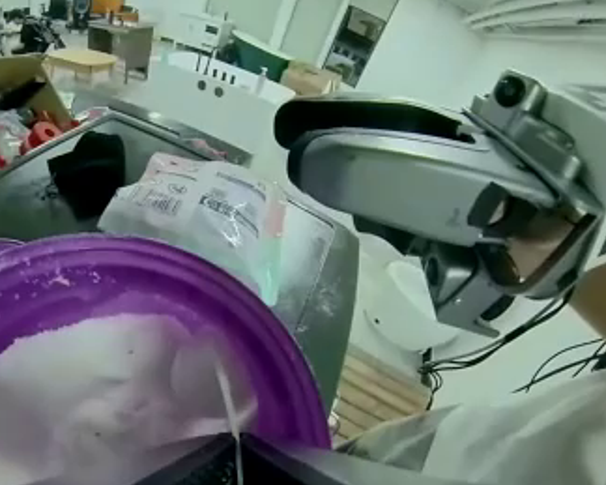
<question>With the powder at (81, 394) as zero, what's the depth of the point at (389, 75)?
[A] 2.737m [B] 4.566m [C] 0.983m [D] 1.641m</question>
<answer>[B]</answer>
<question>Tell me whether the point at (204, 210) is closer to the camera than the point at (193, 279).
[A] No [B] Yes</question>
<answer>[A]</answer>
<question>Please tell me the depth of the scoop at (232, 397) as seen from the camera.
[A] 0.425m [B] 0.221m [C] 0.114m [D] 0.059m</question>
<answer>[C]</answer>
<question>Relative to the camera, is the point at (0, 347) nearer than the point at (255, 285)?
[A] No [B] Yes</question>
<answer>[B]</answer>
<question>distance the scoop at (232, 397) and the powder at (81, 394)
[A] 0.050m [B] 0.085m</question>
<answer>[B]</answer>
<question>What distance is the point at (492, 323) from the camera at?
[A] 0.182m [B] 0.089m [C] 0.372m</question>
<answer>[A]</answer>
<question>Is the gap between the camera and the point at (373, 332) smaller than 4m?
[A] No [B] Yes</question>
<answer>[B]</answer>
